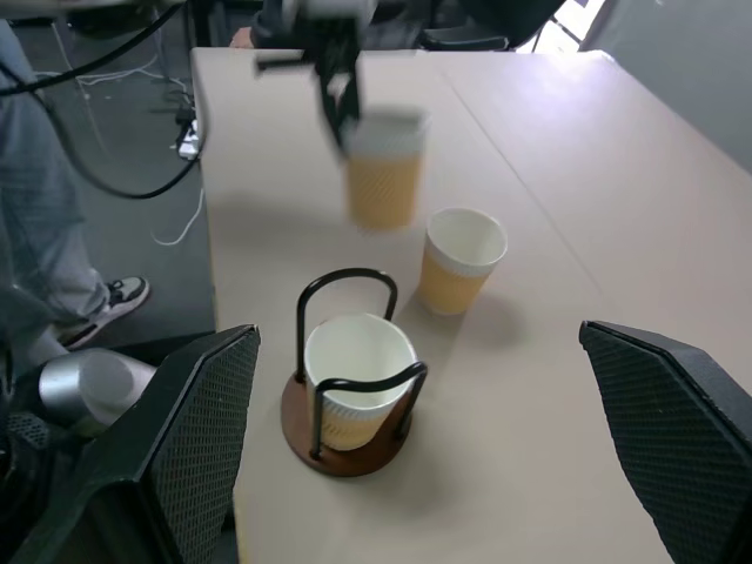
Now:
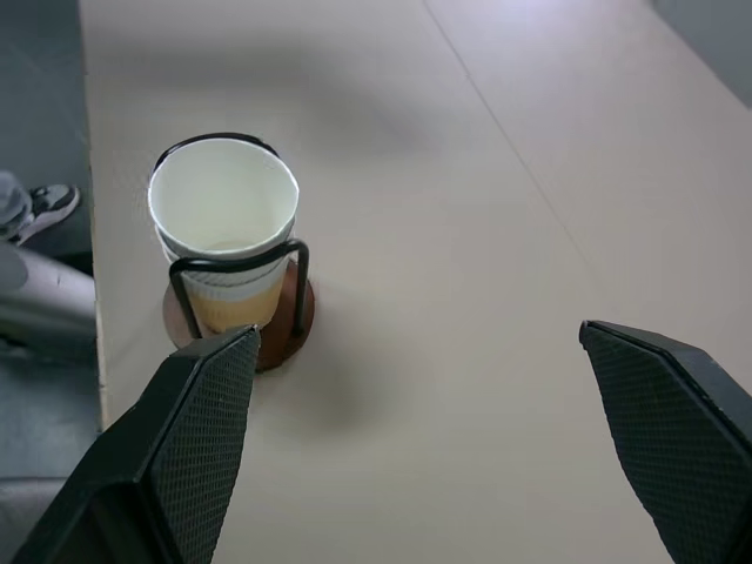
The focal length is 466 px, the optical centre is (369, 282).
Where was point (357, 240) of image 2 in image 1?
[441, 345]
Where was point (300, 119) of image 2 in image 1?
[382, 235]
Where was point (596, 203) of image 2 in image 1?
[654, 304]
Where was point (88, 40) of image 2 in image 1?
[204, 174]
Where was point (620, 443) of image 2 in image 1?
on the gripper
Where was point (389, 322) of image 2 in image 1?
[476, 422]
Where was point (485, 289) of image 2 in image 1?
[560, 389]
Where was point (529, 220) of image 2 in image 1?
hidden
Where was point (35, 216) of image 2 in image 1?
[111, 307]
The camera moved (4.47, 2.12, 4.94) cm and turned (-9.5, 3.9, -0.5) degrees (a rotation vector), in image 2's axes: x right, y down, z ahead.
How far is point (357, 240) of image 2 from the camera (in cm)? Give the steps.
In image 1: (441, 345)
Lens distortion: small
With the camera's turn undone = (441, 345) rotated by (9.5, -3.9, 0.5) degrees = (408, 268)
Parallax in x = 408 − 357 = 51 px
Pixels from centre = 408 − 369 = 39 px
Depth = (focal length × move right − pixels from centre × move ahead) ÷ parallax = (466 × 4.47 − 39 × 4.94) ÷ 51 = (2083.02 − 192.66) ÷ 51 = 1890.36 ÷ 51 = 37.1 cm
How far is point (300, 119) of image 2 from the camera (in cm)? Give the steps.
In image 1: (382, 235)
Lens distortion: small
With the camera's turn undone = (382, 235) rotated by (9.5, -3.9, 0.5) degrees = (351, 155)
Parallax in x = 351 − 300 = 51 px
Pixels from centre = 351 − 369 = -18 px
Depth = (focal length × move right − pixels from centre × move ahead) ÷ parallax = (466 × 4.47 − (-18) × 4.94) ÷ 51 = (2083.02 − (-88.92)) ÷ 51 = 2171.94 ÷ 51 = 42.6 cm
